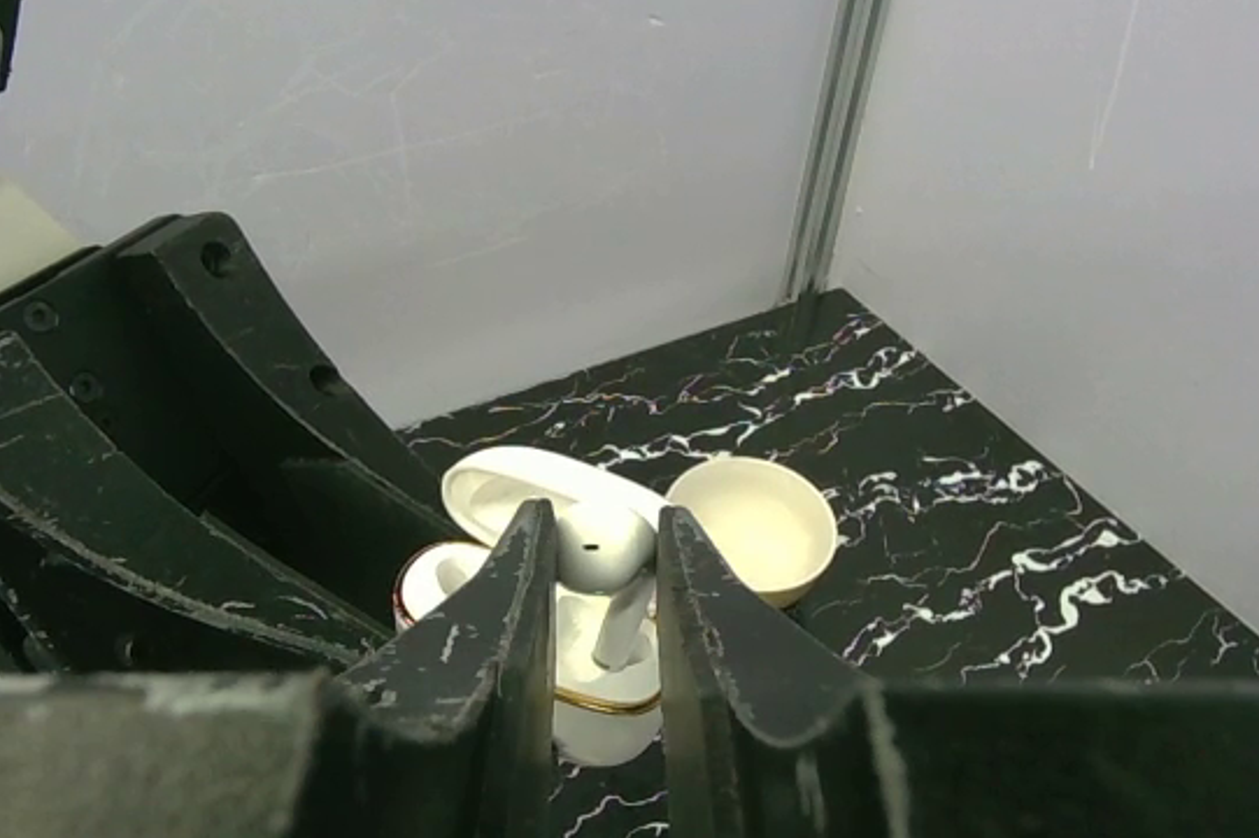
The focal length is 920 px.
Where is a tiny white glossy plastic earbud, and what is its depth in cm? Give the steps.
Pixel: (606, 541)
Edge pixels: (606, 503), (606, 594)
Span in the image = 594 - 503 = 91 px
True span ~ 1.6 cm
Distance = focal length * true span / span in the image = 920 * 1.6 / 91 = 16.2 cm
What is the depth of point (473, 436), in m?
0.73
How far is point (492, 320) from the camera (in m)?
0.77
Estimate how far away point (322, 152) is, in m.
0.61
